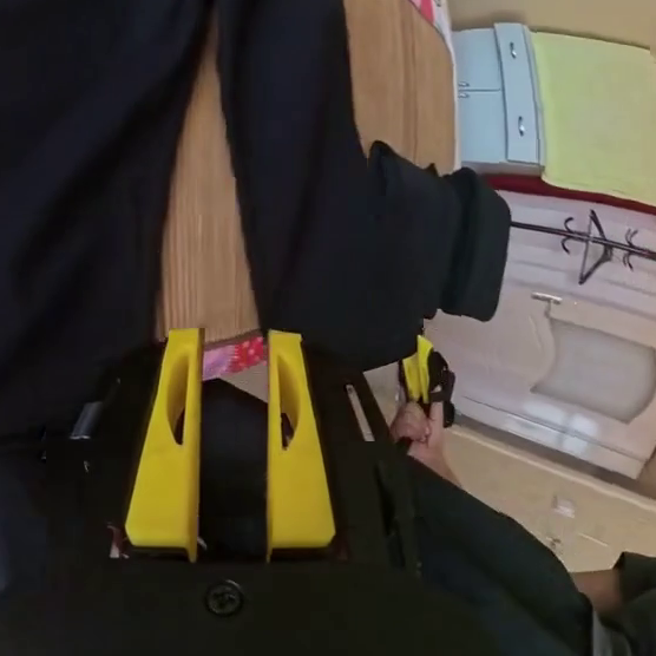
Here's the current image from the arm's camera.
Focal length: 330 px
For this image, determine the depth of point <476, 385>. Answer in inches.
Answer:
119.0 inches
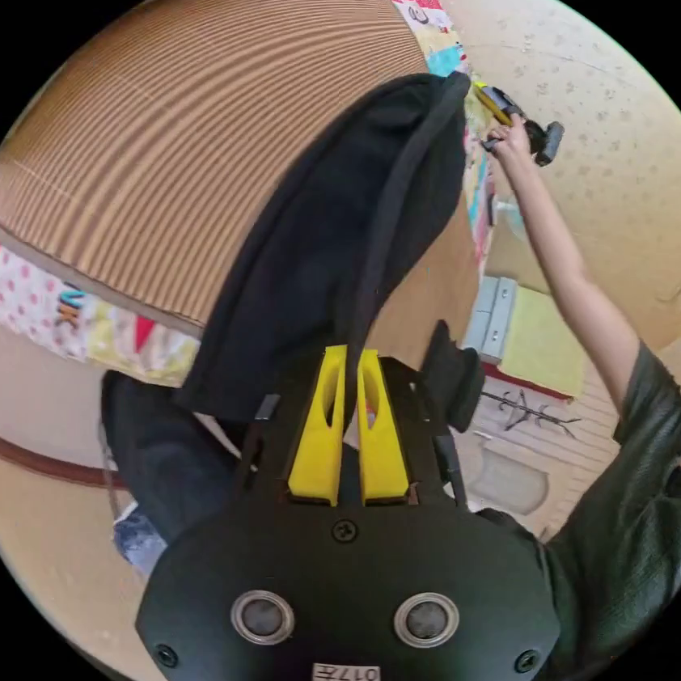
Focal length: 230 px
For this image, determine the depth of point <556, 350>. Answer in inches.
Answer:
74.9 inches
